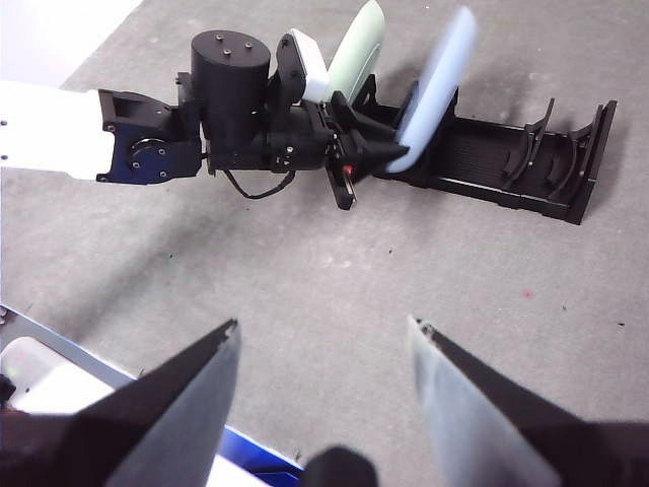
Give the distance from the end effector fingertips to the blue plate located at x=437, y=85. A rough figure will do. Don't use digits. fifteen inches
